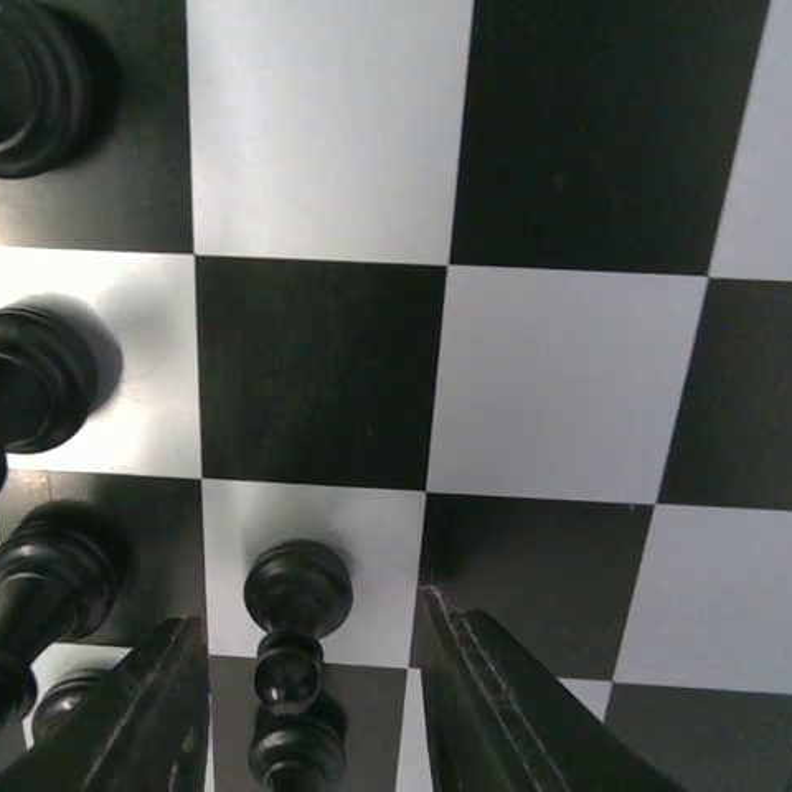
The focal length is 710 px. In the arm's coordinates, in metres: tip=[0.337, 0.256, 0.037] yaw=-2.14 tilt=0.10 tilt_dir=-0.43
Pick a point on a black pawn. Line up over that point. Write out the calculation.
Black pawn: pixel (299, 598)
Spot straight below the gripper: (329, 644)
Gap right in the picture ~ -0.005 m
Gap up in the picture ~ 0.004 m
Picture right, in the arm's axes = (cos(yaw), sin(yaw)) = (cos(-2.14), sin(-2.14)) = (-0.539, -0.842)
Picture up, in the arm's axes = (-sin(yaw), cos(yaw)) = (0.842, -0.539)
Move = gap right * picture right + gap up * picture up = -0.005 * (-0.539, -0.842) + 0.004 * (0.842, -0.539) = (0.006, 0.002) m
New position = tip + move = (0.337, 0.256) + (0.006, 0.002) = (0.343, 0.258) m
Distance to move = sqrt(0.006**2 + 0.002**2) = 0.006 m
Already lined up (within 0.02 m)? 0.006 < 0.02, so yes
